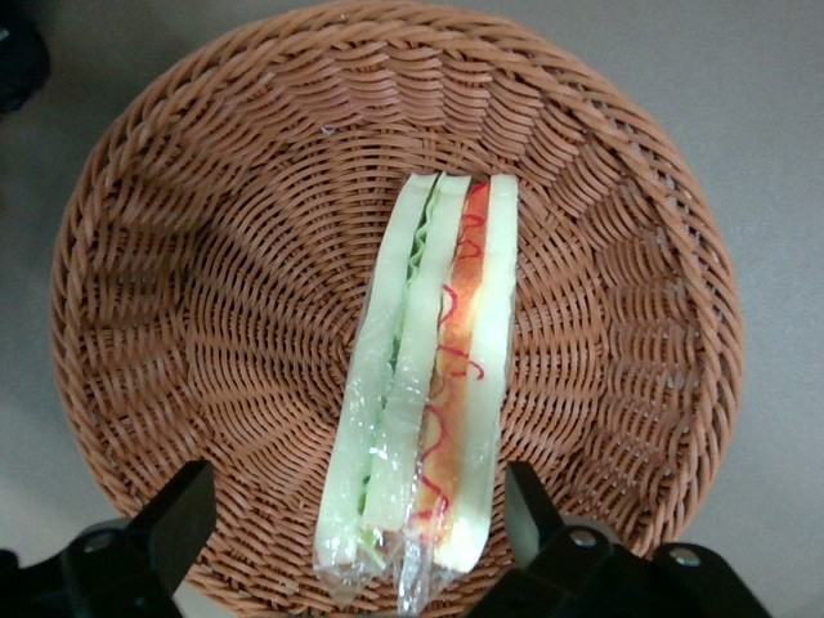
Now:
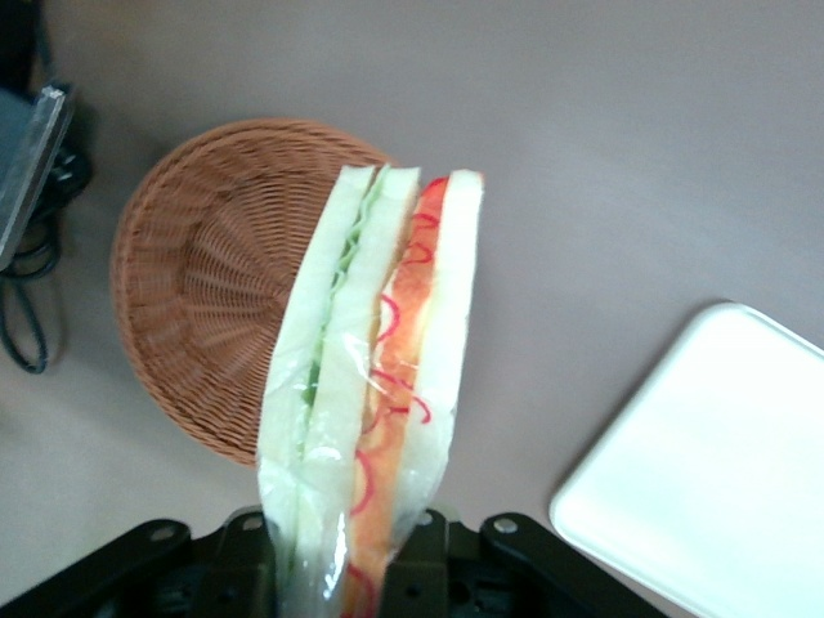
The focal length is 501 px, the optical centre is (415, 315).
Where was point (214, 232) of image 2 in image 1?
[256, 214]
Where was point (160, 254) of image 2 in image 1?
[153, 240]
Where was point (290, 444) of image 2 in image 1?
moved
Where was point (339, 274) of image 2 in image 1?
moved
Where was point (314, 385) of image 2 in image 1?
moved
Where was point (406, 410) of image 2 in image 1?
moved
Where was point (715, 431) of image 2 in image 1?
out of view
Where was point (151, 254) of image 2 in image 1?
[136, 239]
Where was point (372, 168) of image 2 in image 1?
moved
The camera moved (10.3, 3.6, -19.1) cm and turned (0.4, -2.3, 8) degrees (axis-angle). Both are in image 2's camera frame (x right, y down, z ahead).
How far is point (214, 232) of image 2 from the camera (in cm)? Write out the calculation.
Same point in image 1: (256, 214)
Lens distortion: small
With the camera's turn undone = (256, 214) rotated by (-0.4, 2.3, -8) degrees = (266, 240)
Parallax in x = 266 − 214 = 52 px
Pixels from centre = 266 − 415 = -149 px
Depth = (focal length × move right − pixels from centre × move ahead) ÷ parallax = (501 × 10.3 − (-149) × (-19.1)) ÷ 52 = (5160.3 − 2845.9) ÷ 52 = 2314.4 ÷ 52 = 44.5 cm
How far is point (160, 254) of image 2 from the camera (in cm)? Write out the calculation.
Same point in image 1: (153, 240)
Lens distortion: small
With the camera's turn undone = (153, 240) rotated by (-0.4, 2.3, -8) degrees = (171, 280)
Parallax in y = 280 − 254 = 26 px
Pixels from centre = 280 − 315 = -35 px
Depth = (focal length × move down − pixels from centre × move ahead) ÷ parallax = (501 × 3.6 − (-35) × (-19.1)) ÷ 26 = (1803.6 − 668.5) ÷ 26 = 1135.1 ÷ 26 = 43.7 cm
